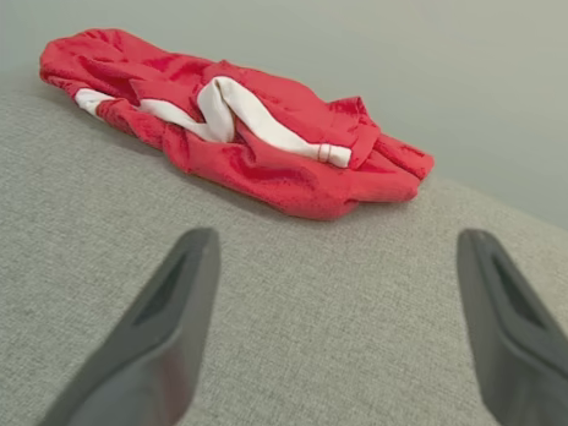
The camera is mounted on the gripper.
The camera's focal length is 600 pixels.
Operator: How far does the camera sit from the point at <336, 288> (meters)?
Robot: 0.302 m.
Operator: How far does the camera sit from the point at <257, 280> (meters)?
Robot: 0.292 m.
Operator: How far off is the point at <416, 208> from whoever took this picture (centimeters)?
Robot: 39.2 cm.
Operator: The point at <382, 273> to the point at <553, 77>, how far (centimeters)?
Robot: 43.4 cm.
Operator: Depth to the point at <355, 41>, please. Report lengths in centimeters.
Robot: 67.8 cm.
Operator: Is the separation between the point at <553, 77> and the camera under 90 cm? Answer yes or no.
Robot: Yes.
